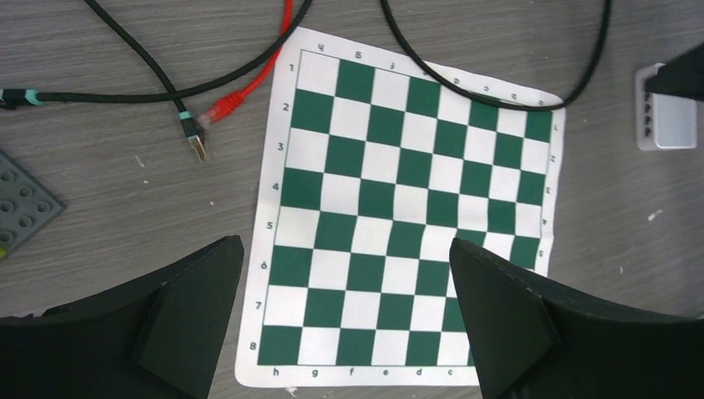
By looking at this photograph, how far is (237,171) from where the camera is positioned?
0.32 meters

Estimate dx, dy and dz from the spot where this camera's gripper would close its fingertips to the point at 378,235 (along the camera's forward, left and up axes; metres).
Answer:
(0.208, -0.029, -0.017)

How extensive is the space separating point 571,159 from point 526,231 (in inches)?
4.24

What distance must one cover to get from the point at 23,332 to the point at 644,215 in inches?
23.32

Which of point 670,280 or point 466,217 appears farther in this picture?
point 670,280

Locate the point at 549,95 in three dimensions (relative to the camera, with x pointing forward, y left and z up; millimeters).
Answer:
(415, -230, 122)

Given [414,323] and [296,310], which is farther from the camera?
[414,323]

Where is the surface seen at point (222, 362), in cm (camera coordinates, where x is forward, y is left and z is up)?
(31.9, 11.6, -14.5)

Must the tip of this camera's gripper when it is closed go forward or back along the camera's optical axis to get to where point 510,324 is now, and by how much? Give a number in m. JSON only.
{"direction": "back", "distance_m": 0.055}

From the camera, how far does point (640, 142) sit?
45.6 cm

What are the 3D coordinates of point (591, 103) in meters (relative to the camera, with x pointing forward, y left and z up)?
(0.435, -0.293, 0.118)

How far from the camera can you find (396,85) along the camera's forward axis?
36.2 centimetres

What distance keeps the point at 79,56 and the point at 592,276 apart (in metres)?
0.58

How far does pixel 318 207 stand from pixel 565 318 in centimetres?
28.0

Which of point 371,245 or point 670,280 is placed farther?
point 670,280

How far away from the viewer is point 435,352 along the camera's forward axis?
37.7 cm

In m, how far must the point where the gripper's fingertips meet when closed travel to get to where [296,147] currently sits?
0.20

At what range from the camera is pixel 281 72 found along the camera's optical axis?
13.00 inches

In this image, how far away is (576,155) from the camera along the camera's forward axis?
0.43 metres

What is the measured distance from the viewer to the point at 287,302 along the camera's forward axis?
334mm

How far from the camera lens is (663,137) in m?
0.44

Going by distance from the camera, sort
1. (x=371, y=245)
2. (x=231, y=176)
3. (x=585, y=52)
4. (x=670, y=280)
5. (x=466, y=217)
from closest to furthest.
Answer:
1. (x=231, y=176)
2. (x=371, y=245)
3. (x=466, y=217)
4. (x=585, y=52)
5. (x=670, y=280)

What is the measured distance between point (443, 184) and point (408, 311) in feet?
0.45

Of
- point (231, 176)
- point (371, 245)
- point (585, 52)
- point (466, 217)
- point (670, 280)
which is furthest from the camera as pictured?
point (670, 280)

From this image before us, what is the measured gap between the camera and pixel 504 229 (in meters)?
0.40

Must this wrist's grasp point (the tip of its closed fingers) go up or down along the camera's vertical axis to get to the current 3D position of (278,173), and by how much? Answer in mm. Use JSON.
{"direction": "up", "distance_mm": 43}

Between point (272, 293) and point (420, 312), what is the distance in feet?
0.50
